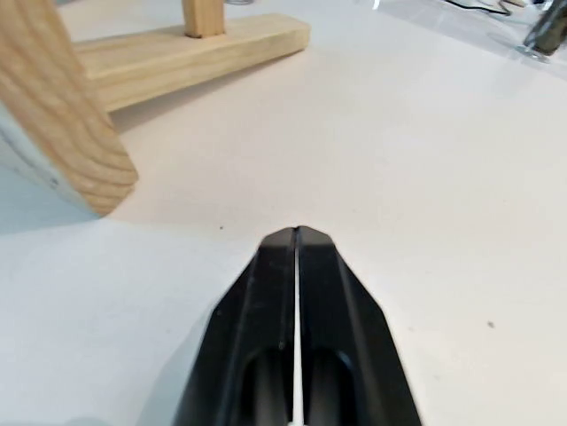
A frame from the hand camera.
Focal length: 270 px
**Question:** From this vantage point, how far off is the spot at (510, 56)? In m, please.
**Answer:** It's 0.377m away.

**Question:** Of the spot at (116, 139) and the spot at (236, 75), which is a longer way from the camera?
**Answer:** The spot at (236, 75) sits farther back.

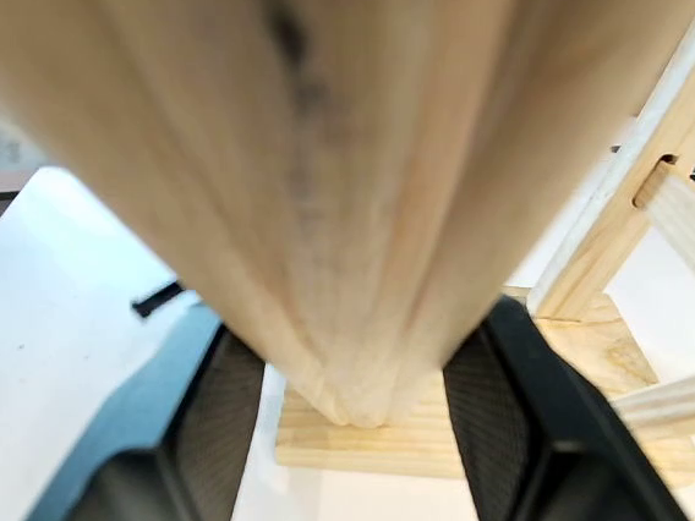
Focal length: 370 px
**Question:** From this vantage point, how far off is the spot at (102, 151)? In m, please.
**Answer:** It's 0.044m away.

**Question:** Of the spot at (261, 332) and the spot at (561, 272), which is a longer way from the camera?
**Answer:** The spot at (561, 272) sits farther back.

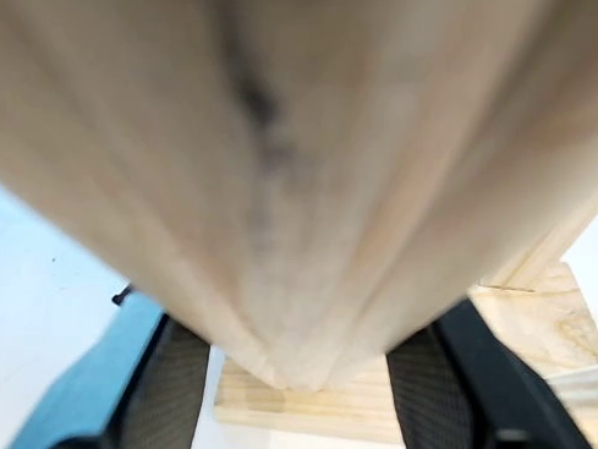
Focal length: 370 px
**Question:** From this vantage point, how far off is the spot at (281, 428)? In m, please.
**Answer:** It's 0.200m away.

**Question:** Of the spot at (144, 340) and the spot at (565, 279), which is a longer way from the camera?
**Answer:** The spot at (565, 279) sits farther back.

